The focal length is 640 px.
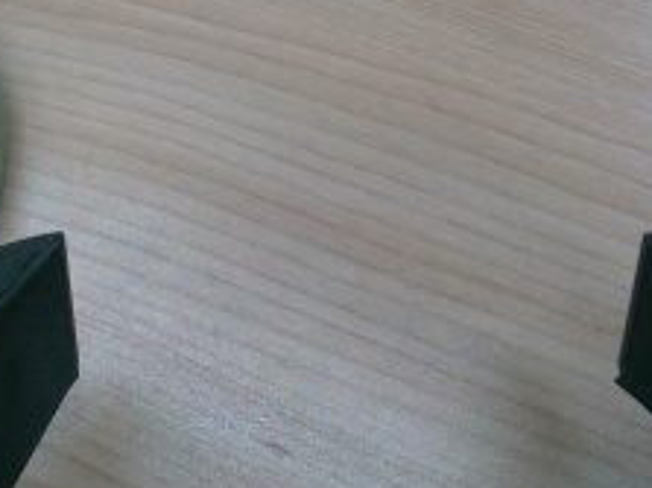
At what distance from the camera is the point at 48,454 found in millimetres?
103

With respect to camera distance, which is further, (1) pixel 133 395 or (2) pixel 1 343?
(1) pixel 133 395

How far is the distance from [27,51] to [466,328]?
4.66 inches

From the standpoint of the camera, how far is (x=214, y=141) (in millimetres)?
138

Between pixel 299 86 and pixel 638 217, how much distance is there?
80 mm

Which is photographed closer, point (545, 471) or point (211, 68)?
point (545, 471)

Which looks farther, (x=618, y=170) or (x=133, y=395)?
(x=618, y=170)

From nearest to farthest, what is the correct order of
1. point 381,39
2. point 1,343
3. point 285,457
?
point 1,343, point 285,457, point 381,39

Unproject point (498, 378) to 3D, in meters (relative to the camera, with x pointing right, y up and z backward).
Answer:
(0.031, -0.024, -0.116)

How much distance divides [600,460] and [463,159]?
0.214 feet

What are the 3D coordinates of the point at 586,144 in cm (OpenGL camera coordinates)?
(5.9, 2.3, -14.6)

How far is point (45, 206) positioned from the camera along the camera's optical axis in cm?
12.6

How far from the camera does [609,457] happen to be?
111 millimetres

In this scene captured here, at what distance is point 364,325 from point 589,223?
0.178ft

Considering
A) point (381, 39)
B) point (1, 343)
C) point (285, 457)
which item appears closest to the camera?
point (1, 343)

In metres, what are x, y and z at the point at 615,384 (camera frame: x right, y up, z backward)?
(0.052, -0.025, -0.118)

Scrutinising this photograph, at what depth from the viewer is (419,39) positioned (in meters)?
0.160

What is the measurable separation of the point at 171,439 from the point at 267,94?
7.9 cm

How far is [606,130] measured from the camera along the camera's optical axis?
14.9 cm

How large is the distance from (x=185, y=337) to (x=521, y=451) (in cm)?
6.1

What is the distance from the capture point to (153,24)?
0.508 feet

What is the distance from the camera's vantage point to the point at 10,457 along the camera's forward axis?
0.072m

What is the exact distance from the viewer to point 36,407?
0.078 metres
